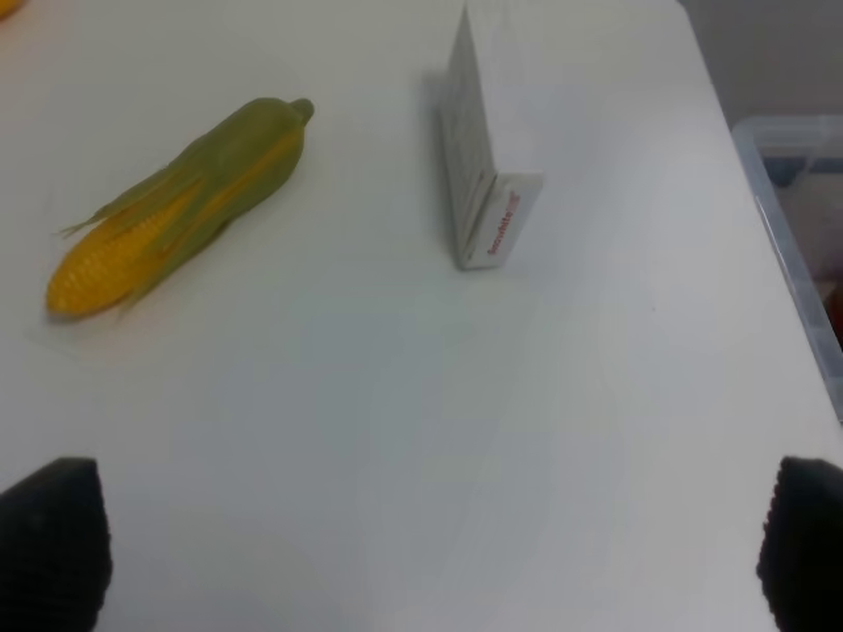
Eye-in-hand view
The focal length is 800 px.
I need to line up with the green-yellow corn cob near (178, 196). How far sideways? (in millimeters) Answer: 127 millimeters to the left
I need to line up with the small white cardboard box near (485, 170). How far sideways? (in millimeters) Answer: 41 millimeters to the right
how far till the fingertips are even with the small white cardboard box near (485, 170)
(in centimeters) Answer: 33.4 centimeters
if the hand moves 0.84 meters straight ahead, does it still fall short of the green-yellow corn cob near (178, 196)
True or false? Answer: false
